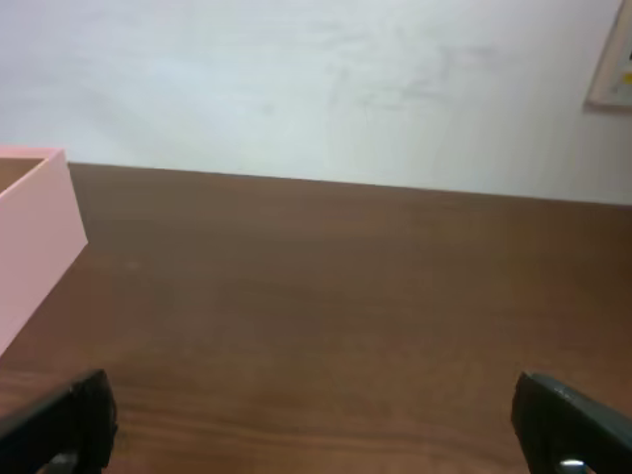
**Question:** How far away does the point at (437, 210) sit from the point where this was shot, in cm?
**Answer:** approx. 57 cm

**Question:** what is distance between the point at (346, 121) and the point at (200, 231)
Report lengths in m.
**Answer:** approx. 0.25 m

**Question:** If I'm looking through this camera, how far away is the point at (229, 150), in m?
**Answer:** approx. 0.62 m

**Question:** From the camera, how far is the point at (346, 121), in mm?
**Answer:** approx. 588 mm

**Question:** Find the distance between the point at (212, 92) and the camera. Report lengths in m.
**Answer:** approx. 0.58 m

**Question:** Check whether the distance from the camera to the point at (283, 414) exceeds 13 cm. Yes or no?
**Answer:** yes

